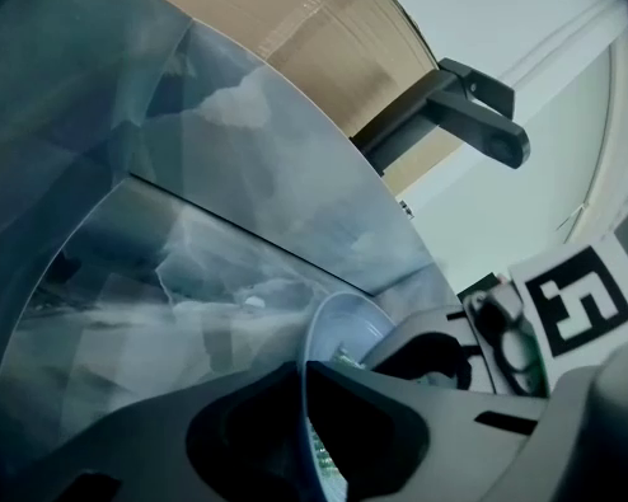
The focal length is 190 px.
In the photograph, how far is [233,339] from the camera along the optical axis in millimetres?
109

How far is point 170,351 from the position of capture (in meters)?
0.076

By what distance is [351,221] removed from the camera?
210mm

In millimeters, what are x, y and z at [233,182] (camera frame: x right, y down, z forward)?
(-67, -60, 152)

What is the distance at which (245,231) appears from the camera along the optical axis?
19.4cm

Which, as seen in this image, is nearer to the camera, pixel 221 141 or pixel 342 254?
pixel 221 141

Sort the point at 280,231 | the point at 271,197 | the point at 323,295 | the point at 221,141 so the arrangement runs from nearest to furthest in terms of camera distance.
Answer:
the point at 221,141, the point at 271,197, the point at 280,231, the point at 323,295

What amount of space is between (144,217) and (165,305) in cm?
7.3

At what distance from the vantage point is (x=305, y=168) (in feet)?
0.515

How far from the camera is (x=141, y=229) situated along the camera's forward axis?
0.346 ft

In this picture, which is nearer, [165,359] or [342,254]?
[165,359]

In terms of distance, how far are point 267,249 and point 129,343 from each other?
0.155 m

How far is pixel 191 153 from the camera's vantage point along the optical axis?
0.125m

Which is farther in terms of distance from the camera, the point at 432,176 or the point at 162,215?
the point at 432,176

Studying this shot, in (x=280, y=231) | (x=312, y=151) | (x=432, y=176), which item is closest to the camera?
(x=312, y=151)

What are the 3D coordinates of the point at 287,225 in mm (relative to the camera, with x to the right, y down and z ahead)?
(-27, -27, 197)

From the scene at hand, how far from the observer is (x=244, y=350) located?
11.0 centimetres

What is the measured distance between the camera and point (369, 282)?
0.313 m

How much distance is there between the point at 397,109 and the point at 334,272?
0.218 m

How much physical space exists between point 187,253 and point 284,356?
0.107m

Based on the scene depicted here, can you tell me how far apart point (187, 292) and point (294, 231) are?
4.91 inches

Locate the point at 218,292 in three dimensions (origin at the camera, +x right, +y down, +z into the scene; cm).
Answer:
(-6.8, 2.9, 12.4)

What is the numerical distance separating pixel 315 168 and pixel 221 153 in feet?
0.252
